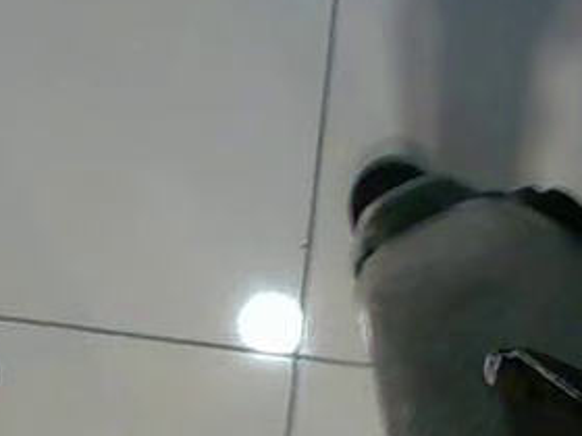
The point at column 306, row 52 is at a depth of 65 cm.
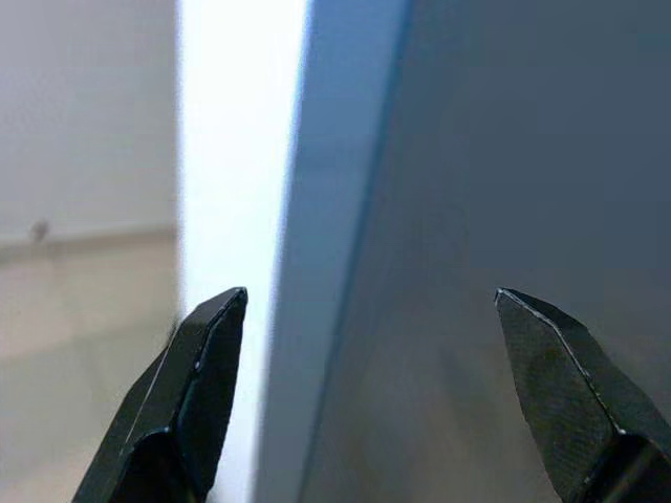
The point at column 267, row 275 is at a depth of 21 cm.
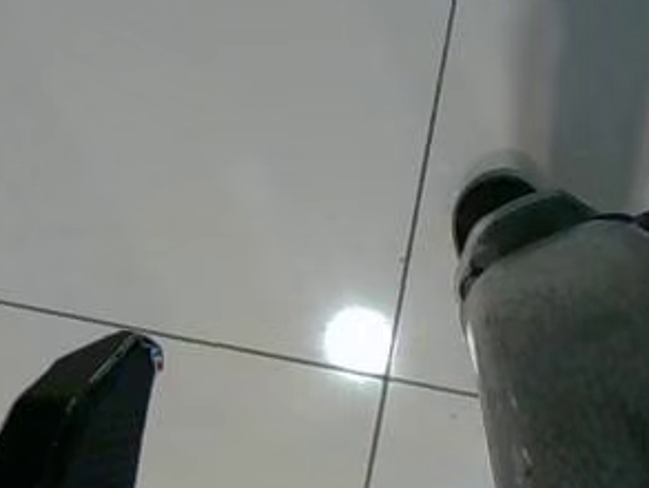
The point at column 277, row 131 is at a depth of 65 cm.
